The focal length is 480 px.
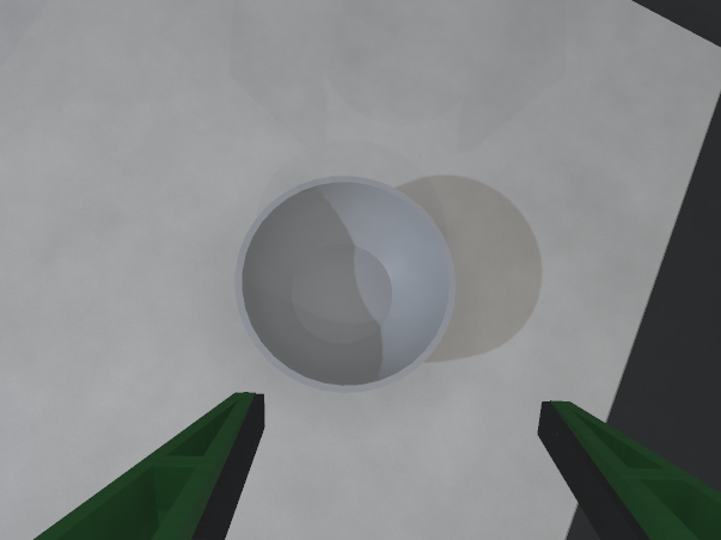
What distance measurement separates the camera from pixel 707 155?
1182mm

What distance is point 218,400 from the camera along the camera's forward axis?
8.96 inches

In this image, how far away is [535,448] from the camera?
23.9cm

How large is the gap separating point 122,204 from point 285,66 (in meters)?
0.116

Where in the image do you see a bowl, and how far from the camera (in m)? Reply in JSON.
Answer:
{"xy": [344, 284], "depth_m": 0.243}

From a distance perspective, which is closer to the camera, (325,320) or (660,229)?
(325,320)

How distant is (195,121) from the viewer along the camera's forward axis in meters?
0.258

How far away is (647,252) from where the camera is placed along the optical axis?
270 mm

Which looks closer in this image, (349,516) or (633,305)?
(349,516)

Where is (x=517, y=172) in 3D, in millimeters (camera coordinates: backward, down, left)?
(-272, -55, -89)

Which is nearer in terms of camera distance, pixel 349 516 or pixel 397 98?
pixel 349 516

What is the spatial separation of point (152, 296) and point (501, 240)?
18.3 cm

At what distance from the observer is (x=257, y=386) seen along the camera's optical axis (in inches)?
9.09

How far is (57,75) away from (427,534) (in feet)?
0.975

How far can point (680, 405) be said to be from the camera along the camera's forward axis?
1031 millimetres

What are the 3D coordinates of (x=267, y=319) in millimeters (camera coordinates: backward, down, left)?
(-221, 23, 43)

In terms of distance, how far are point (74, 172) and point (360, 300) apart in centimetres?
15.8

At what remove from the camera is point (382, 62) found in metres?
0.278
